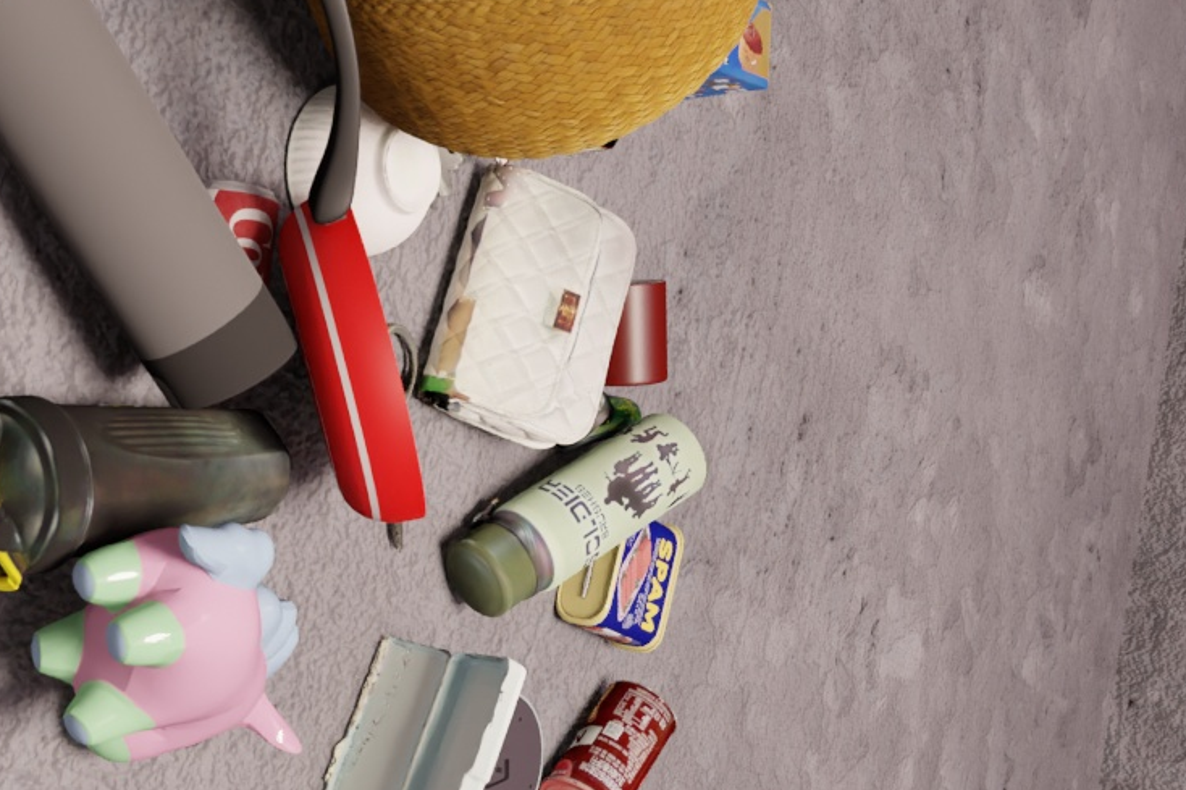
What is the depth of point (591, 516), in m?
1.125
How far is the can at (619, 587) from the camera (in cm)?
126.7
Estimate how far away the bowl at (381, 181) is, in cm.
99.7
